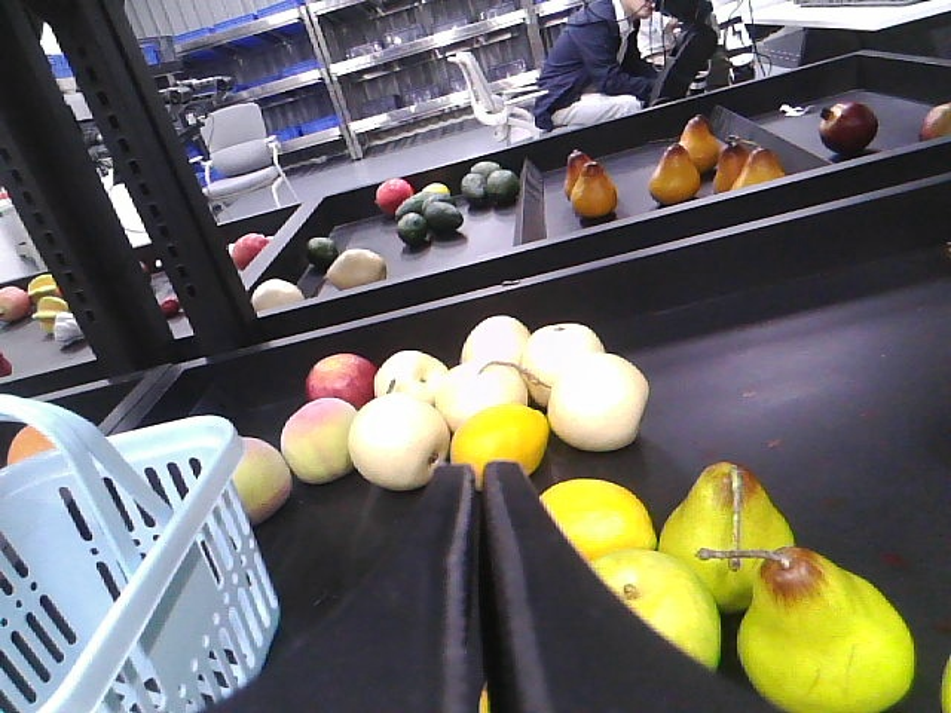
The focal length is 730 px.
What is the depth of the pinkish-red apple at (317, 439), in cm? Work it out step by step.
True size ≈ 7.9 cm
Endpoints: (315, 483), (320, 399)
Size in the image = √((320 - 315)² + (483 - 399)²) = 84 px
Depth = focal length × true size / size in the image = 730 × 7.9 / 84 = 68.7 cm
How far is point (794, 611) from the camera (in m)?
0.334
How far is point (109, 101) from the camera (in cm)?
77.4
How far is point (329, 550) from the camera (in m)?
0.591
